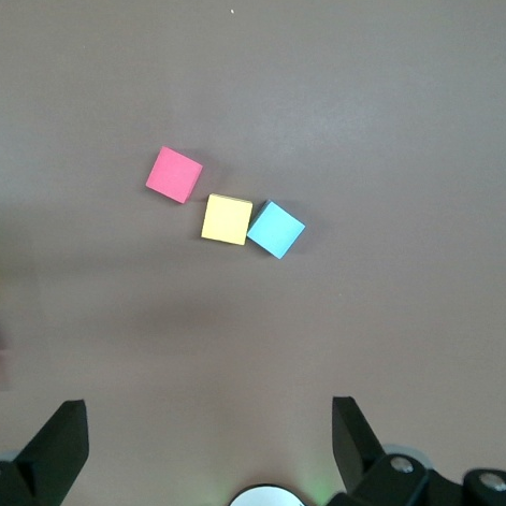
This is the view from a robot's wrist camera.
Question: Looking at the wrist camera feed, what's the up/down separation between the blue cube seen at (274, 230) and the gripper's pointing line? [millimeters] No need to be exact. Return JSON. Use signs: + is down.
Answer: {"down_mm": -43}

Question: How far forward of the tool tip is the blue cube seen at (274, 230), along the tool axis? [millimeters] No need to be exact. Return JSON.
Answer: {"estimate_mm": 432}

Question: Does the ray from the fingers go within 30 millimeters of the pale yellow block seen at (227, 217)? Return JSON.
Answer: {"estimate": false}

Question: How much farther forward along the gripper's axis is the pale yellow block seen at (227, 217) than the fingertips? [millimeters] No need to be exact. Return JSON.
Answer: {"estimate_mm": 430}

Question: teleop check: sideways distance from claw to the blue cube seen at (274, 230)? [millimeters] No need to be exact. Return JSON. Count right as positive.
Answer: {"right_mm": 66}

